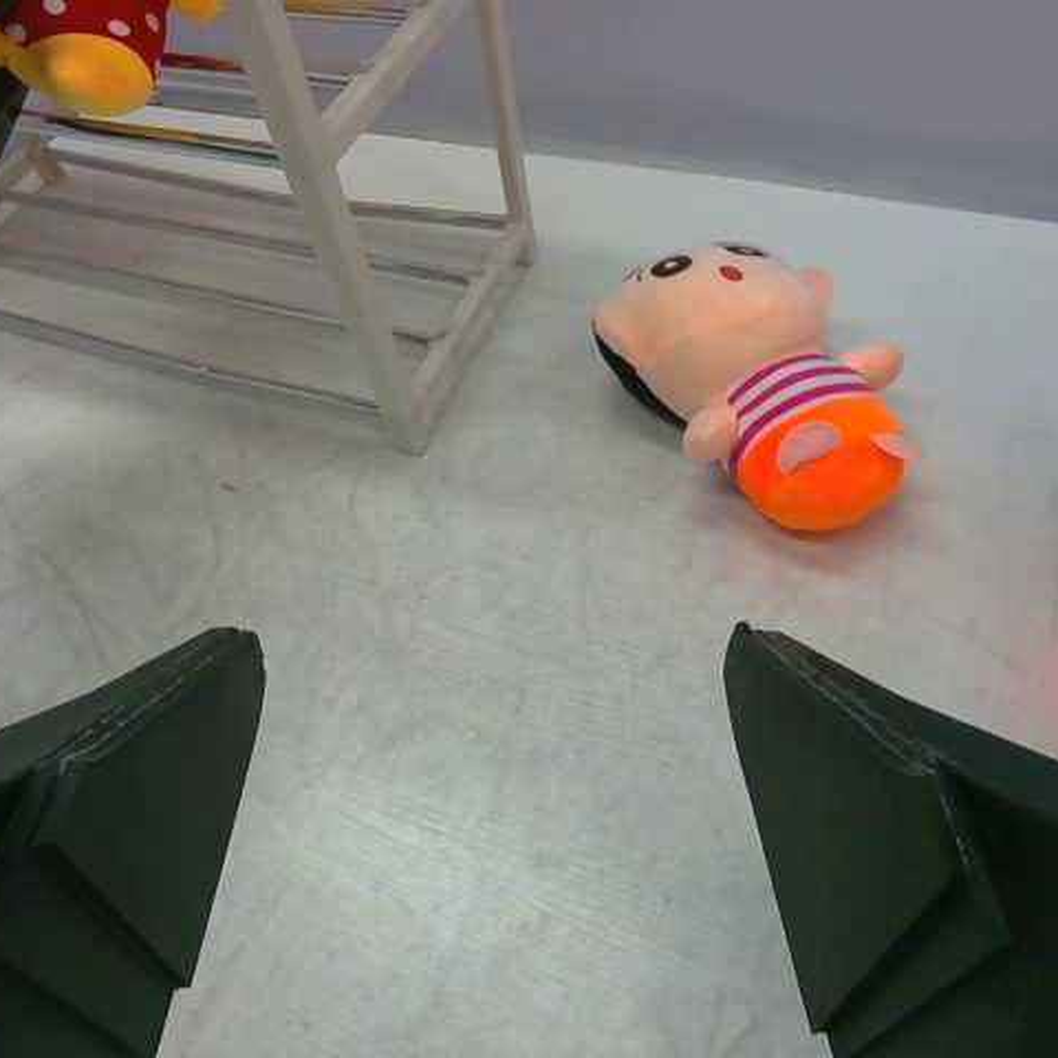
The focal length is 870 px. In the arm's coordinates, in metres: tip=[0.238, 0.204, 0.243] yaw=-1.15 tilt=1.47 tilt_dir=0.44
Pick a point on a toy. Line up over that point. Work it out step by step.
Toy: pixel (710, 331)
Where the gripper would land: (585, 913)
Gap right in the picture ≈ 0.080 m
Gap up in the picture ≈ 0.245 m
Picture right, in the arm's axes = (cos(yaw), sin(yaw)) = (cos(-1.15), sin(-1.15)) = (0.408, -0.913)
Picture up, in the arm's axes = (-sin(yaw), cos(yaw)) = (0.913, 0.408)
Move = gap right × picture right + gap up × picture up = 0.080 × (0.408, -0.913) + 0.245 × (0.913, 0.408) = (0.256, 0.027) m
New position = tip + move = (0.238, 0.204) + (0.256, 0.027) = (0.494, 0.231) m
Length of the move = √(0.256² + 0.027²) = 0.257 m
Lined up before the move (within 0.02 m)? 0.257 ≥ 0.02, so no
